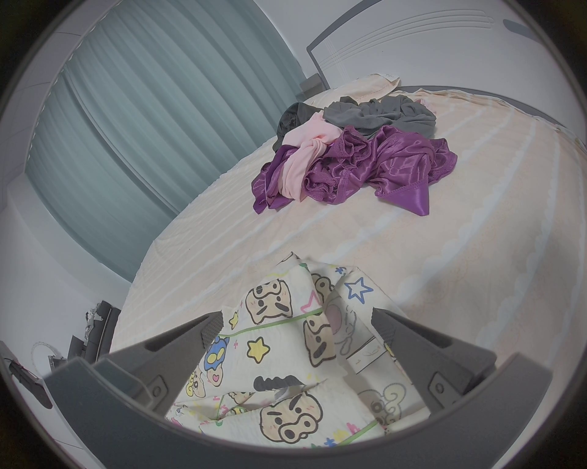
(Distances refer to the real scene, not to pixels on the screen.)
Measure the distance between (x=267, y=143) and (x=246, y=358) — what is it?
3.416 feet

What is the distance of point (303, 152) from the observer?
0.248 m

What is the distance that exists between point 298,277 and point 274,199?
0.195 metres

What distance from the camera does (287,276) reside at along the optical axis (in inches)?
5.62

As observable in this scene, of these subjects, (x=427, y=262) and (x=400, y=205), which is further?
(x=400, y=205)

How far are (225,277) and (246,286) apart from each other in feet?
0.209

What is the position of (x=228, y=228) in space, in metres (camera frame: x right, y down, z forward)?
(-0.160, -0.016, 0.377)

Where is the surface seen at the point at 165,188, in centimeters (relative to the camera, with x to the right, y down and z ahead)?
(-119.5, -43.2, 120.6)

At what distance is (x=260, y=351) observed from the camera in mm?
118

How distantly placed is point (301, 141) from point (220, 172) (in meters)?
1.279

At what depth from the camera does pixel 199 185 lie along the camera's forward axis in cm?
130.6

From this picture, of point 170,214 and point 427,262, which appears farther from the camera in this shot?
point 170,214

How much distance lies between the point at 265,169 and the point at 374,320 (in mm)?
417

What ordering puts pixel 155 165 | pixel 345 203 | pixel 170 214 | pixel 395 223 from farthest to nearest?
pixel 170 214 → pixel 155 165 → pixel 345 203 → pixel 395 223

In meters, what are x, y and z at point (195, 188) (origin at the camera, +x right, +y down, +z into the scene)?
(-0.913, -0.435, 1.304)

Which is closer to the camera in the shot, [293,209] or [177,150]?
[293,209]

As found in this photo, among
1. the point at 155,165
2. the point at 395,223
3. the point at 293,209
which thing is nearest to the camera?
the point at 395,223

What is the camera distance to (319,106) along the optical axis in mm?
519

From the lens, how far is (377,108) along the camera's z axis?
0.310 metres

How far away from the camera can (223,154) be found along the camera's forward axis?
3.999 ft

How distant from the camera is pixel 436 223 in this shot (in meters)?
0.133

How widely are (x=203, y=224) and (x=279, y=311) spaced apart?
0.503 metres

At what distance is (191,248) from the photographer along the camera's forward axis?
0.441 meters
